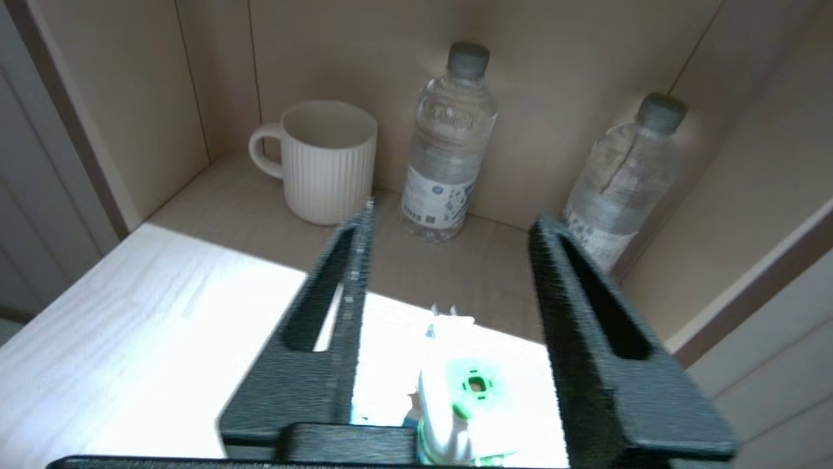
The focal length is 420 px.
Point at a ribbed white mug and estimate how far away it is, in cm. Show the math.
Position in the image: (323, 159)
Edge pixels: (283, 186), (376, 122)
Size in the image = √((376 - 283)² + (186 - 122)²) = 113 px
Actual size ≈ 11.1 cm
Distance from the camera = focal length × actual size / size in the image = 420 × 11.1 / 113 = 41.3 cm
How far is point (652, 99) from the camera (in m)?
0.291
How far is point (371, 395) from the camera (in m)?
0.317
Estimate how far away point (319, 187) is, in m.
0.400
